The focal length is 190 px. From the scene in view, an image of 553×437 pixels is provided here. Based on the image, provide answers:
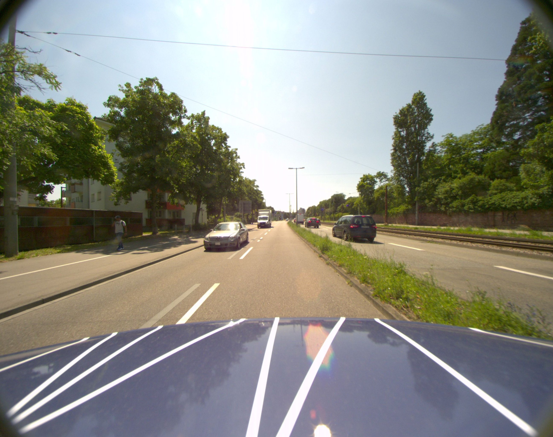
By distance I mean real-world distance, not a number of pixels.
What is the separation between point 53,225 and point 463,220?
40.1 m

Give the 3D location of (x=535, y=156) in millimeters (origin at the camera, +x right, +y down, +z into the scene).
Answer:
(21767, -5425, 16416)

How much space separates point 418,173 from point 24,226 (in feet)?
141

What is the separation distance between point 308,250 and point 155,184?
13886 mm

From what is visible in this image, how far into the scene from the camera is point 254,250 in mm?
10170

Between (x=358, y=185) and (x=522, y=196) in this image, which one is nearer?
(x=522, y=196)

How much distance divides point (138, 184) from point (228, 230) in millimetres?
7930

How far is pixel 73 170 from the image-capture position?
1534 cm

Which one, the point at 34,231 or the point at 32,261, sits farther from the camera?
the point at 34,231

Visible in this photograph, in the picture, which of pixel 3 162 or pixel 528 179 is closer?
pixel 3 162

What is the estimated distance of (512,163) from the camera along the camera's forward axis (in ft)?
83.5

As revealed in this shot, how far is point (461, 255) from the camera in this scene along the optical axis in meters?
9.02

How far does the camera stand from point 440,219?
27.9m

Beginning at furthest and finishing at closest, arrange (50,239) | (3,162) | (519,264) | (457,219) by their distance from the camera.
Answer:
(457,219)
(50,239)
(519,264)
(3,162)

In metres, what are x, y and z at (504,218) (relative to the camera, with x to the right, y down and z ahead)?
(22.97, -0.19, 19.67)

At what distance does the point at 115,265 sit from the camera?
7.12m

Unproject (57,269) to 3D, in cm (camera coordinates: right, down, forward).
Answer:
(-729, 163, 643)

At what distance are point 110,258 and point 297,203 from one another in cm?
2238

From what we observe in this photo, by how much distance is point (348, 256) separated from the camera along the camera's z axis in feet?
24.9

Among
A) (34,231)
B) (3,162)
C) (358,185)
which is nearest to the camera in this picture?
(3,162)

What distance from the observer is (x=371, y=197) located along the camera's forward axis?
4936cm

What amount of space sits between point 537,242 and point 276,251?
667 inches

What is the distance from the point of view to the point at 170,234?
20336 mm
